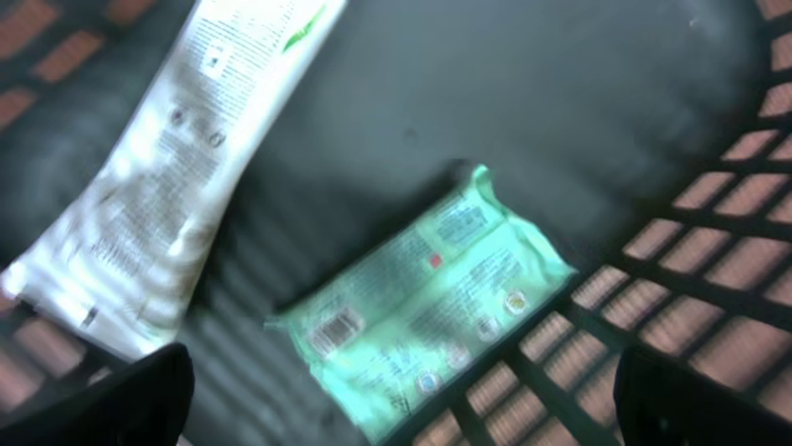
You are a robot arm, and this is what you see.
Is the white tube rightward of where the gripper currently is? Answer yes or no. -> no
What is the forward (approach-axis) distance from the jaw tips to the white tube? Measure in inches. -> approximately 2.9 inches
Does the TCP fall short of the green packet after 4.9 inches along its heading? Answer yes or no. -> no
